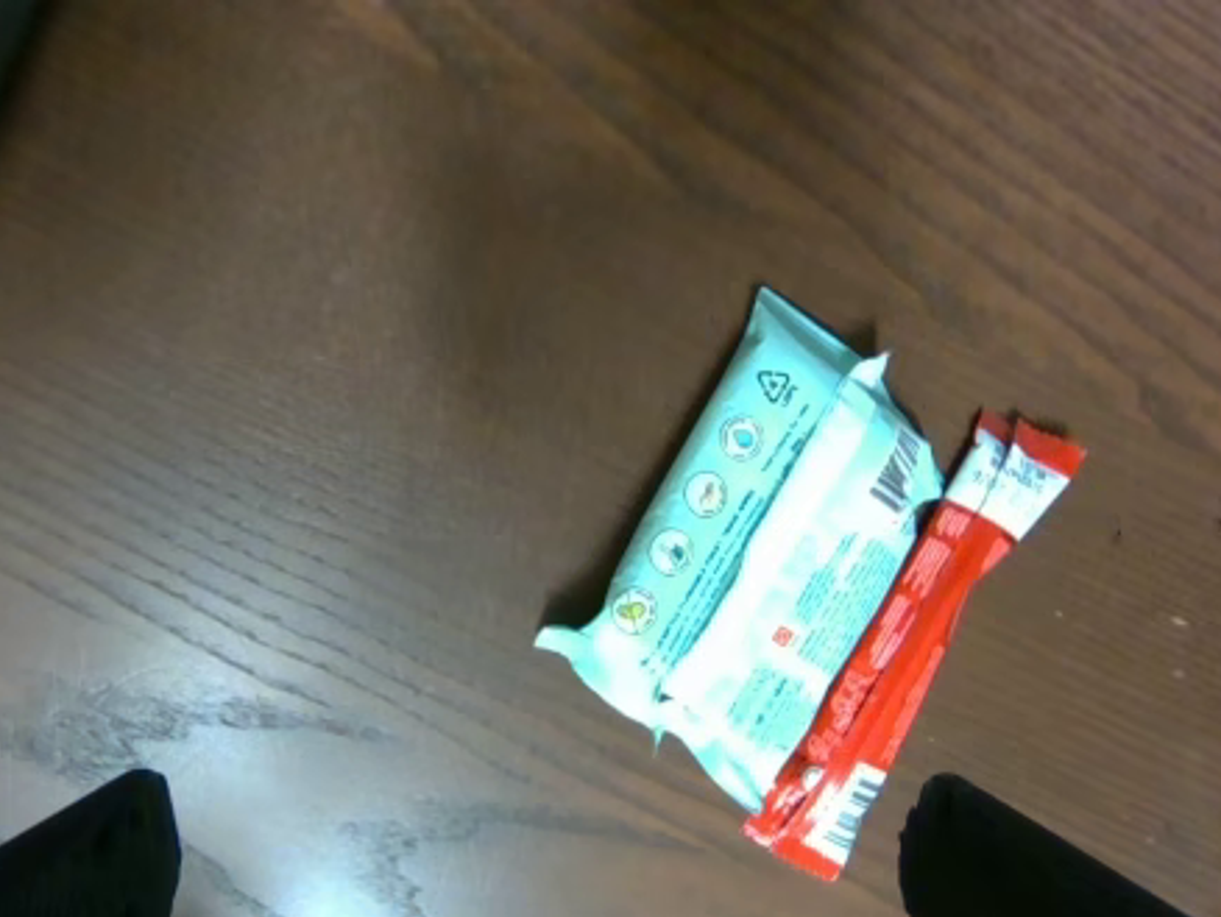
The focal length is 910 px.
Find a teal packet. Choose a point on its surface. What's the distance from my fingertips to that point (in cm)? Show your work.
Where the fingertips would meet: at (523, 824), depth ~ 9.5 cm
Teal packet: at (779, 528), depth ~ 25.3 cm
Forward = object depth - fingertip depth = 25.3 - 9.5 = 15.8 cm
Right of the fingertips ~ 7.0 cm
Down from the fingertips ~ -2.7 cm
Straight-line distance = sqrt(forward**2 + right**2 + down**2) = sqrt(15.8**2 + 7.0**2 + (-2.7)**2) = 17.5 cm
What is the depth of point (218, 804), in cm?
26.7
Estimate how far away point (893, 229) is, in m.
0.274
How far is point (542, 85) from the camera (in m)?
0.257
